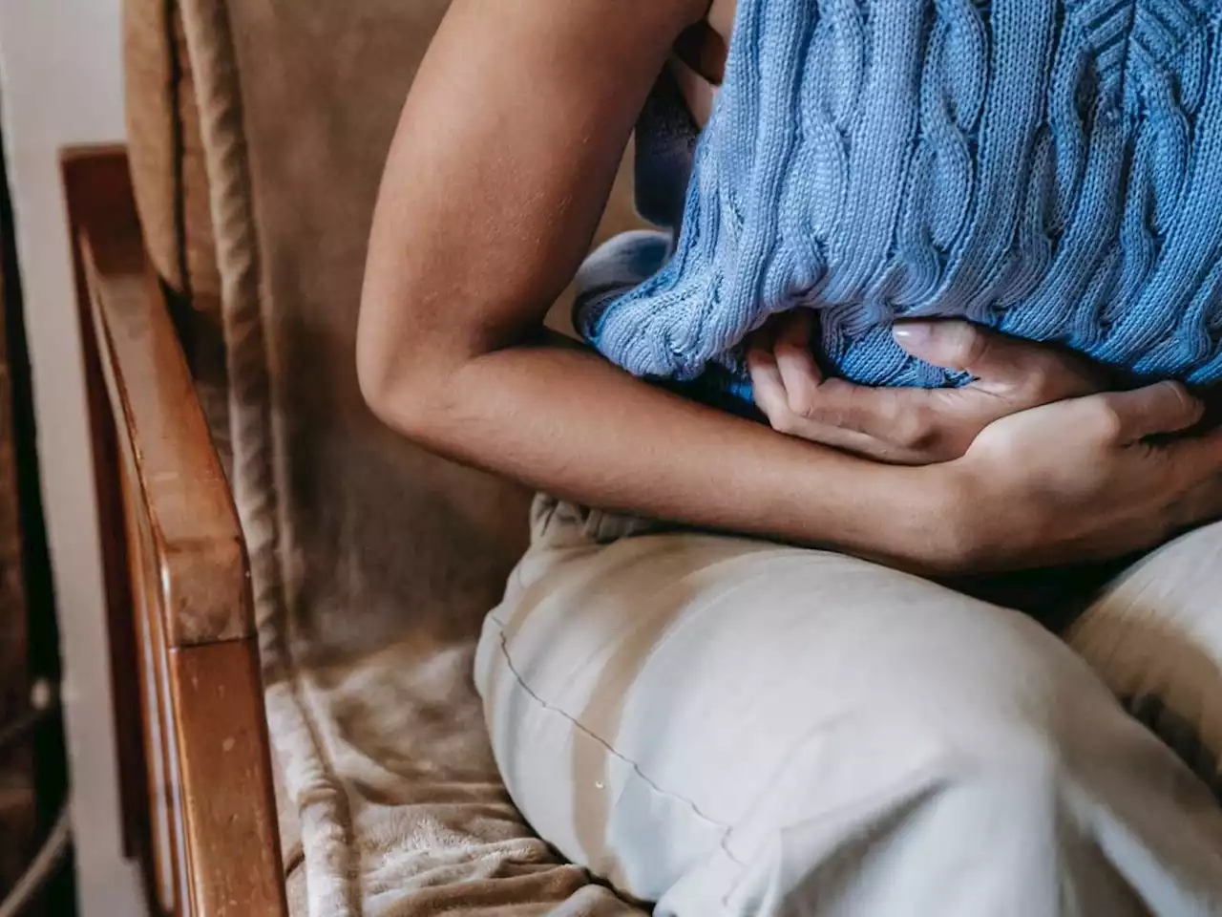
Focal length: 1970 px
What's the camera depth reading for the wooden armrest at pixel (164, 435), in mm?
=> 900 millimeters.
